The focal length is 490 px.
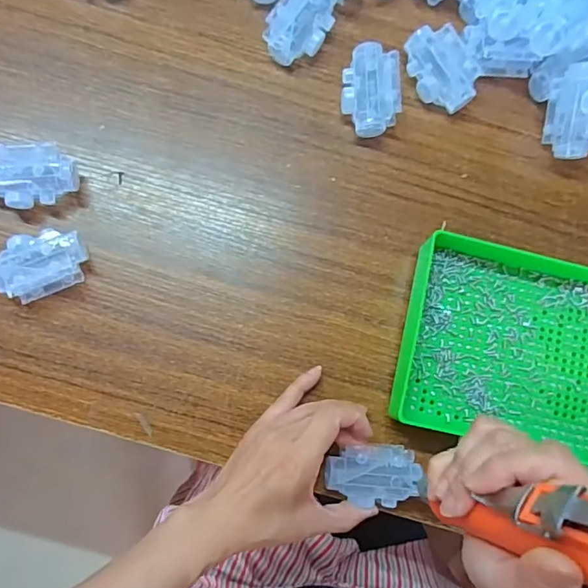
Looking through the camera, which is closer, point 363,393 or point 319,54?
point 363,393

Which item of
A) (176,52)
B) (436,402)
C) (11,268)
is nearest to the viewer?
(11,268)

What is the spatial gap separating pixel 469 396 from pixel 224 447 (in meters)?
0.19

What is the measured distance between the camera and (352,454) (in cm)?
35.6

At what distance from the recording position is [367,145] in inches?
17.04

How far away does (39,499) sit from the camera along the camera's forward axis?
92.9cm

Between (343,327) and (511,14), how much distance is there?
0.27 metres

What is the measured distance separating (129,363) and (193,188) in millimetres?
151

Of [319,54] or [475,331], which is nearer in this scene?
[475,331]

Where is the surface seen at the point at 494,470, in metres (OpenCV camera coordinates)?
(0.097, 0.087, 0.242)

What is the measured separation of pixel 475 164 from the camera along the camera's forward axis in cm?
44.0

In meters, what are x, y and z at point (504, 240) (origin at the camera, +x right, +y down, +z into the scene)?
(0.175, -0.042, 0.430)

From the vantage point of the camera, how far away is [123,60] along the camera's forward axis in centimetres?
41.8

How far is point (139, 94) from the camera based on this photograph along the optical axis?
41.5 cm

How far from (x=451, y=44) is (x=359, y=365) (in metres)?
0.27

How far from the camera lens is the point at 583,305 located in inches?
16.27

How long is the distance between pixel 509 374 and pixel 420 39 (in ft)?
0.92

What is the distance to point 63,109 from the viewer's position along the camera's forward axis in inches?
15.84

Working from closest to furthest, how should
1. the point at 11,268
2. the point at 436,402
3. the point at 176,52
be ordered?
the point at 11,268
the point at 436,402
the point at 176,52

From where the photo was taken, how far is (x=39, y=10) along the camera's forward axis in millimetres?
423

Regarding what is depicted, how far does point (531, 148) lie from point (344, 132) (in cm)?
16.3

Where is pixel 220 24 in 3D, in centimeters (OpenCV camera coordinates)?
(-6.5, -22.8, 43.6)
